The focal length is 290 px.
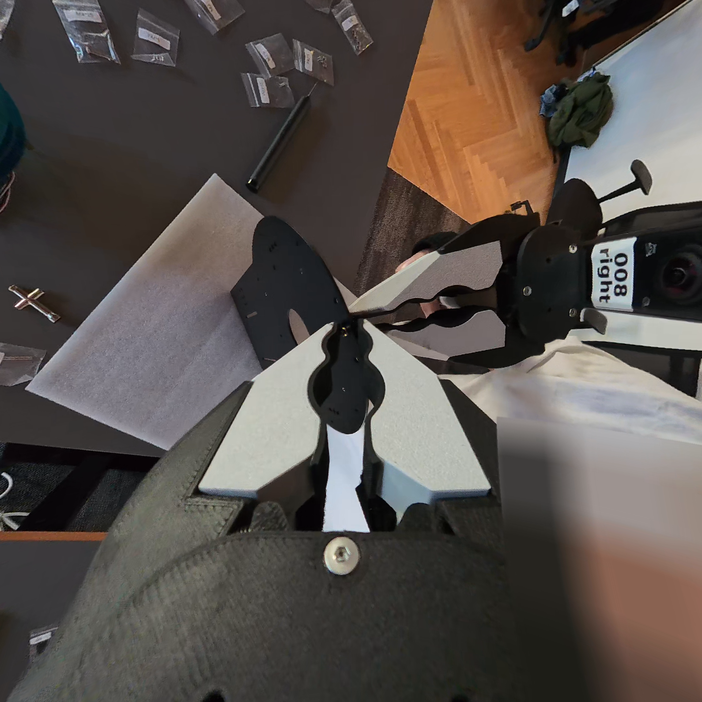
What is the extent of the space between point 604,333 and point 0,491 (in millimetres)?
2812

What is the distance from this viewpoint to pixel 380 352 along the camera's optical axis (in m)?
0.109

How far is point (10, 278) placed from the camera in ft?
0.956

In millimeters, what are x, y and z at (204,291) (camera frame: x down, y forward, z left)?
(-74, 369, 183)

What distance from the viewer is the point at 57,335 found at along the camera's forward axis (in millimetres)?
309

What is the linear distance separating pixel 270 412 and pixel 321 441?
1.9 centimetres

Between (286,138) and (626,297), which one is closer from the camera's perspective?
(626,297)

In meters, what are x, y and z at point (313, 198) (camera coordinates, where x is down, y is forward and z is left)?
(-0.223, 0.430, 0.055)

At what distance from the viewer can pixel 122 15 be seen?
32.2cm

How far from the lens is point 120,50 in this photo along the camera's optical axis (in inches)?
12.72

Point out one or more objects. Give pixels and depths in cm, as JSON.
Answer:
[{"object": "dark table", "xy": [114, 171], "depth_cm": 32.5}, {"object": "white foam sheet", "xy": [152, 323], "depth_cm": 34.6}, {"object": "black screwdriver", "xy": [279, 140], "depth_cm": 39.2}, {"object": "metal cross wrench", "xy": [34, 302], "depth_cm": 29.5}, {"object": "black round plate", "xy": [289, 281], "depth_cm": 19.0}]

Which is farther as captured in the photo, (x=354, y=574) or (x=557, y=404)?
(x=557, y=404)

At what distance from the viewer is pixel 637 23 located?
86.19 inches

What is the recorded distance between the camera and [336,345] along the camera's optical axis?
126mm

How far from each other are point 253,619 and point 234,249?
15.92 inches

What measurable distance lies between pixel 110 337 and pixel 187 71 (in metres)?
0.328

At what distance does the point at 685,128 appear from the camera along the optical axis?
1.791 m

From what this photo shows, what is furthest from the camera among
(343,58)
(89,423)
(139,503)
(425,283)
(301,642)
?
(343,58)
